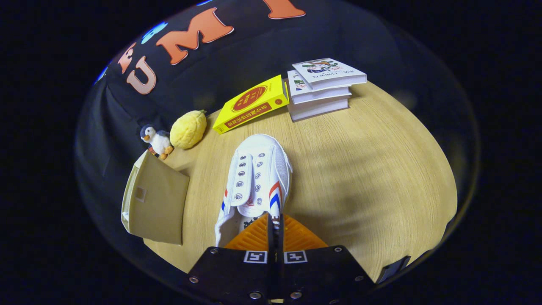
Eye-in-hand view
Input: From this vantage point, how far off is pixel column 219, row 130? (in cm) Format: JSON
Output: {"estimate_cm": 42.1}
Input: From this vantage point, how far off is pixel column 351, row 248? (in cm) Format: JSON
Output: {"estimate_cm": 12.9}
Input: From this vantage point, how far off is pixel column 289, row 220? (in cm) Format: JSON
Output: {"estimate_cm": 12.1}
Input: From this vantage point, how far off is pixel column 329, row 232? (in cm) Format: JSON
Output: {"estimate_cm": 15.9}
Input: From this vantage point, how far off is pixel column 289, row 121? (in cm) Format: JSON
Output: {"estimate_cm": 35.1}
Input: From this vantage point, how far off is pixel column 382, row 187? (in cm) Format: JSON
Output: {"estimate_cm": 16.6}
